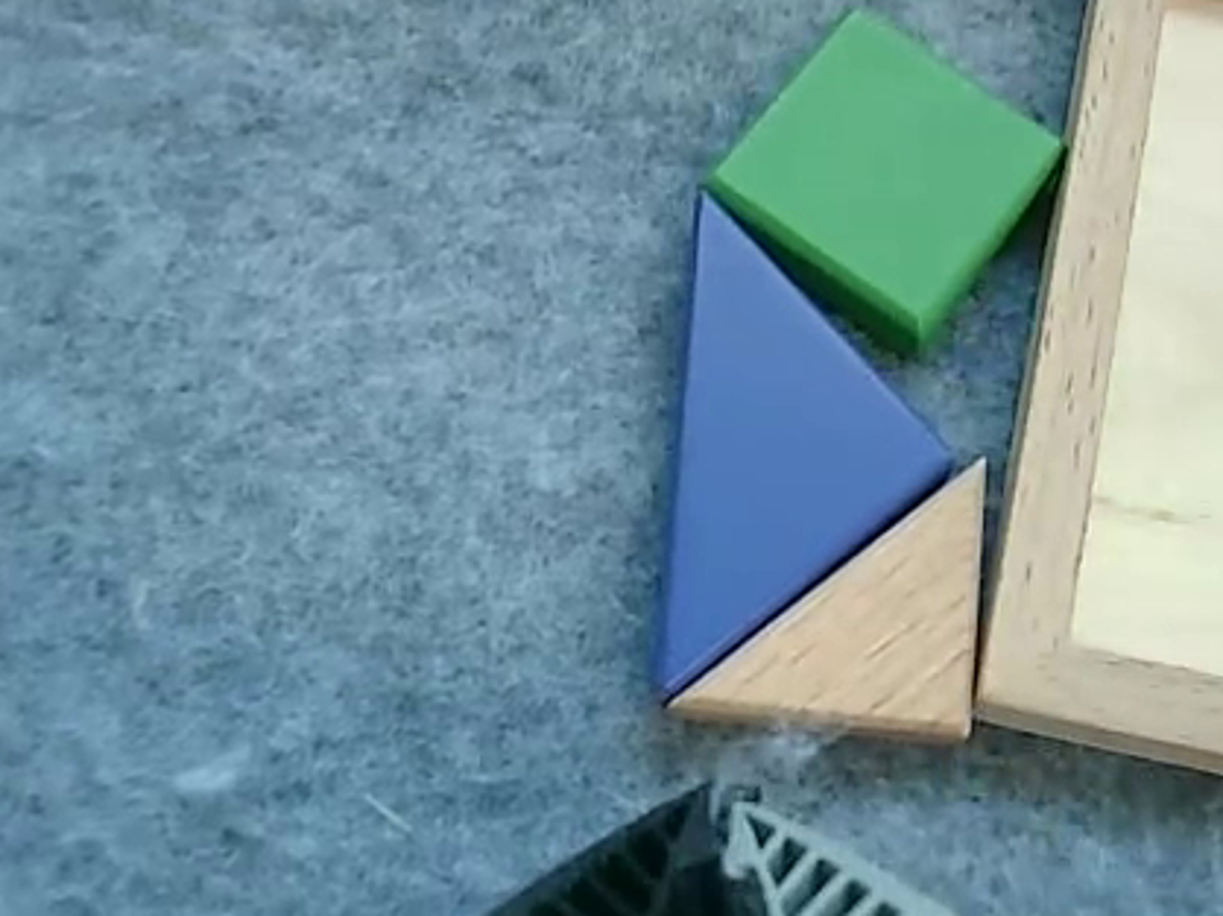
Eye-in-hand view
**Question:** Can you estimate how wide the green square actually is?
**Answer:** Approximately 1.3 in.

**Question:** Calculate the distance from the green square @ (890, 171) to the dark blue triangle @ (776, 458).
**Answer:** Approximately 1.5 in.

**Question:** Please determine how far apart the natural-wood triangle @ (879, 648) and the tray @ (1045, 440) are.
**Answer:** Approximately 1.3 in.

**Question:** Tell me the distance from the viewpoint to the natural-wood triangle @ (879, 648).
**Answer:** Approximately 5.7 in.

